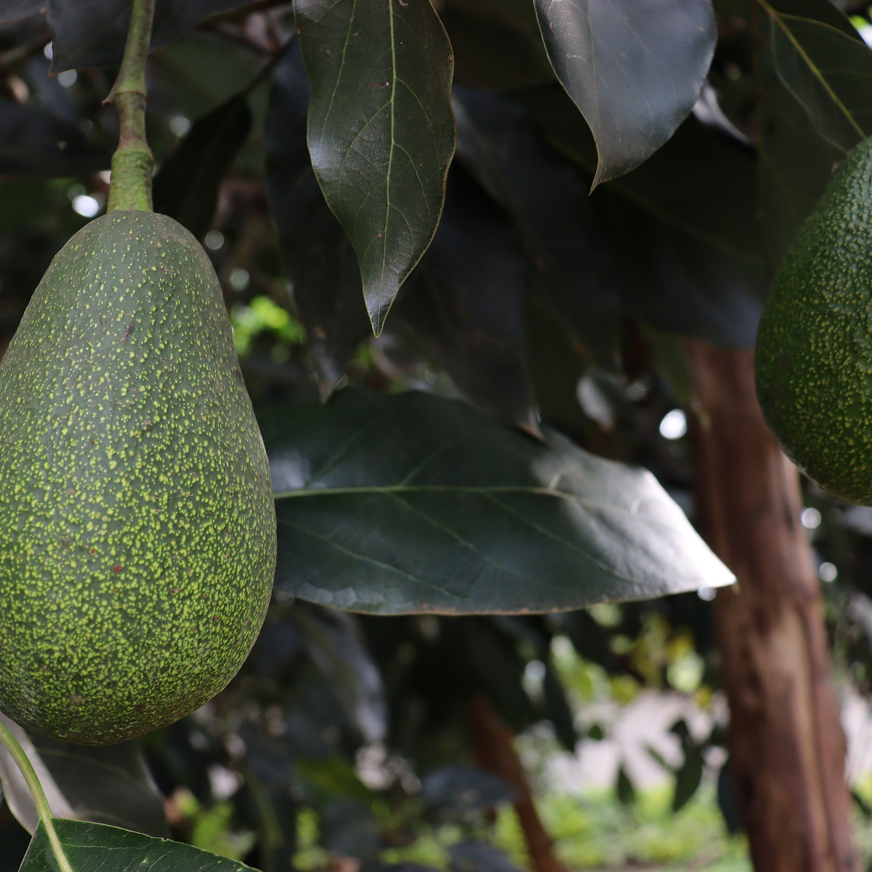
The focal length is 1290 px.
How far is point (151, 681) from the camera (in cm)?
27.2
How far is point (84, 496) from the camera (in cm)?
27.1
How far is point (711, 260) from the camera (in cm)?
45.3
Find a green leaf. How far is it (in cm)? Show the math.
Position in the image: (464, 515)
Edges: (276, 484), (731, 574)
Apparent size = √((731 - 276)² + (574 - 484)²) = 464 px
Physical size ≈ 13.8 cm
Depth = focal length · physical size / apparent size = 1290 · 13.8 / 464 = 38.4 cm
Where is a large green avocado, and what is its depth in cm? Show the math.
Position in the image: (114, 494)
Edges: (90, 741), (141, 212)
Apparent size = √((141 - 90)² + (741 - 212)²) = 531 px
Physical size ≈ 11.5 cm
Depth = focal length · physical size / apparent size = 1290 · 11.5 / 531 = 27.9 cm
